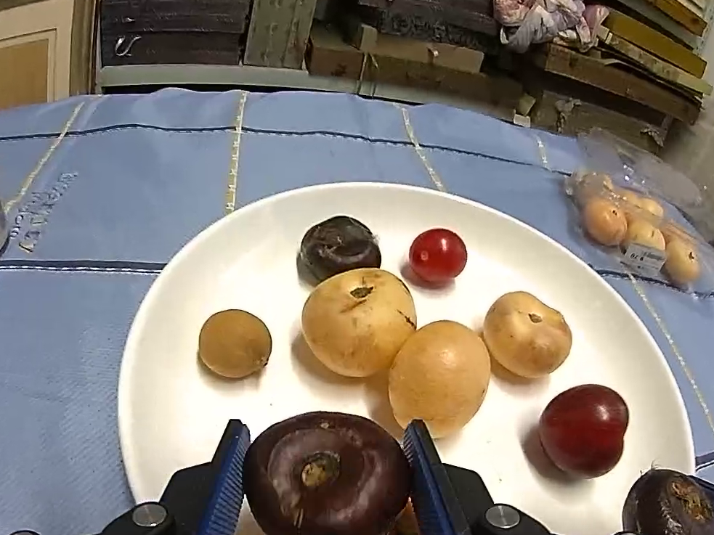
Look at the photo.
For a two-finger grasp, how wide is the small brownish-yellow fruit at 234,345? Roughly is fine. 3 centimeters
Find which of the white plate at 242,264 and the small brownish-yellow fruit at 234,345 lies farther from the camera. The white plate is further away.
Let me know the depth of the tan fruit at 440,375. Roughly is fine. Its depth is about 16 centimeters.
